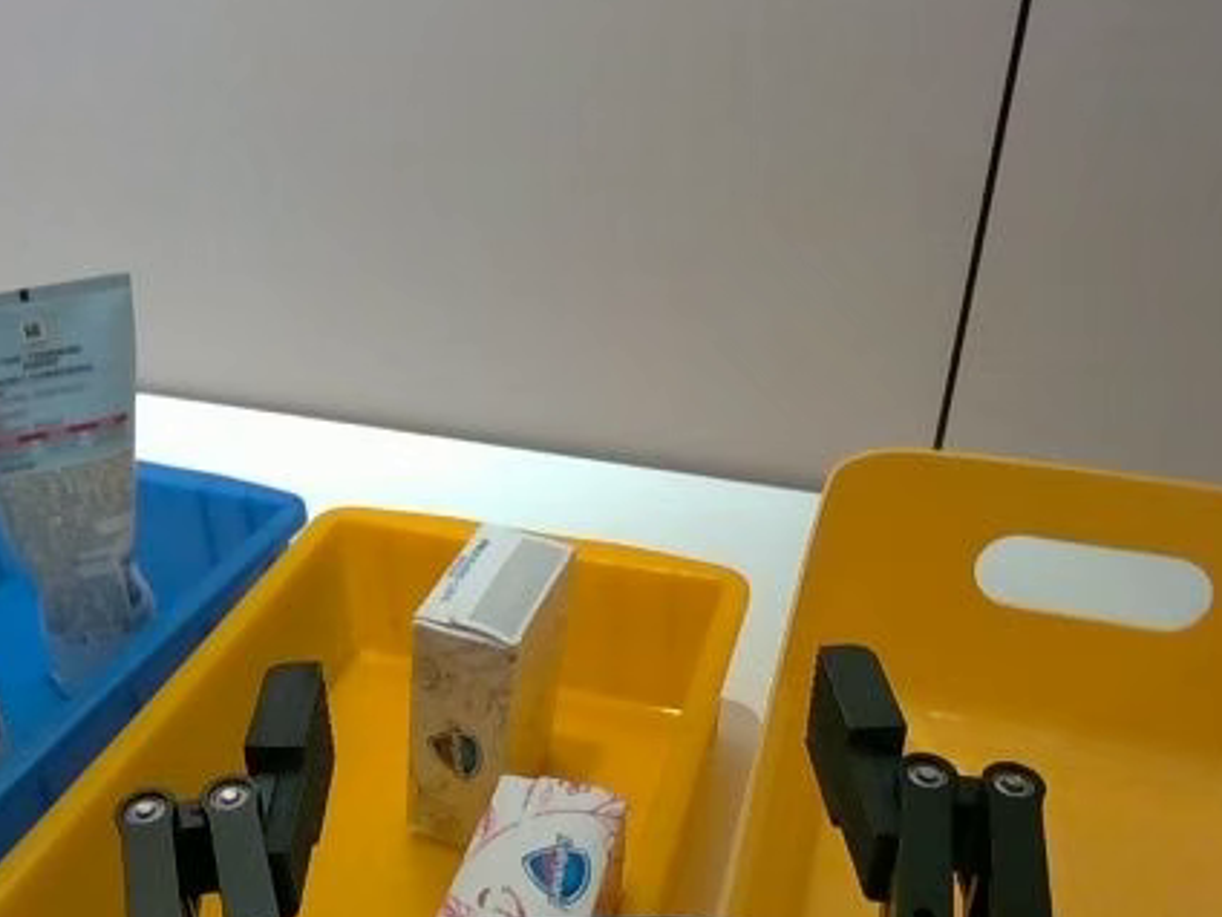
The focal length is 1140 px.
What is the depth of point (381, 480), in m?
0.619
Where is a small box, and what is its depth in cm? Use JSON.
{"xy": [494, 618], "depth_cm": 34.0}
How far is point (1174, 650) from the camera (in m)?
0.415
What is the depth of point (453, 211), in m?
0.581
